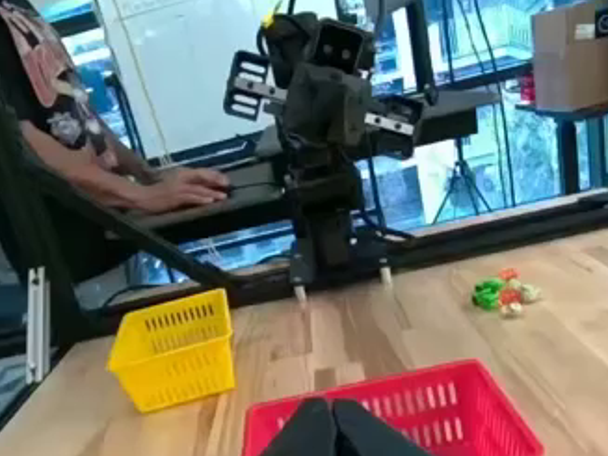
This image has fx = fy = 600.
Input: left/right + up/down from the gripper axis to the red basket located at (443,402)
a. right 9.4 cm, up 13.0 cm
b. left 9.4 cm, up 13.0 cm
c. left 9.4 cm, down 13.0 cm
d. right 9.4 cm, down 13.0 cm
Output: d. right 9.4 cm, down 13.0 cm
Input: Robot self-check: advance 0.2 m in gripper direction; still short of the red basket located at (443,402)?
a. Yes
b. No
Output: a. Yes
